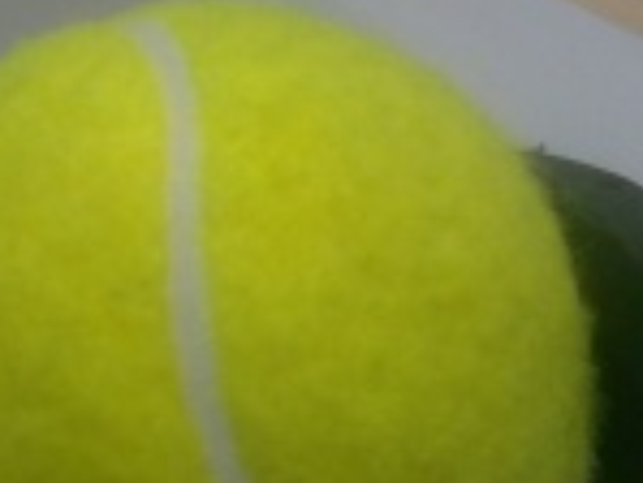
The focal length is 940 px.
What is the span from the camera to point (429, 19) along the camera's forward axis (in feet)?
1.22

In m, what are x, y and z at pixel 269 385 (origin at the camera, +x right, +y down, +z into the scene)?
(-0.003, 0.009, 0.059)

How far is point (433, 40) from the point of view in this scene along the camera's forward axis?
14.20 inches

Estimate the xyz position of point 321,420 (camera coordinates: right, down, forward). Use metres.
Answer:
(0.000, 0.011, 0.061)

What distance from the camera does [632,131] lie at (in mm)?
336

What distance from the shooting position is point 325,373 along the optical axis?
6.0 cm

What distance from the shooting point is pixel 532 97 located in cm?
34.3

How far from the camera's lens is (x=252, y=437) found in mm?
59

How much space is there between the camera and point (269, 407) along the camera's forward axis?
0.06 meters

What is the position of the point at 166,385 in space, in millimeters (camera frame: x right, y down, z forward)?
(-10, 9, 58)

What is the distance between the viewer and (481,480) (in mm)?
70

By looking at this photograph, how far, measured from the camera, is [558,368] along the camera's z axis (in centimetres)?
7.8
